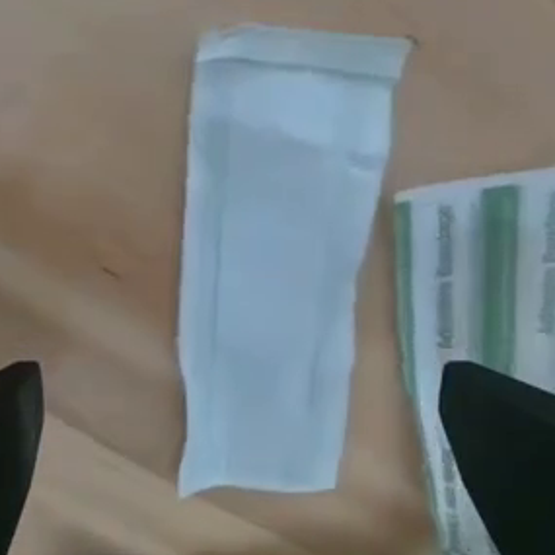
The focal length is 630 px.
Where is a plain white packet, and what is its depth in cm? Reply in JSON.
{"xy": [293, 86], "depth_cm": 10.3}
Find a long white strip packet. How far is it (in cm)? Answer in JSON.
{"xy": [487, 230], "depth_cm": 11.3}
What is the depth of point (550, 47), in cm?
10.4
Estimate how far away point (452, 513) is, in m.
0.132
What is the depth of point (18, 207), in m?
0.108
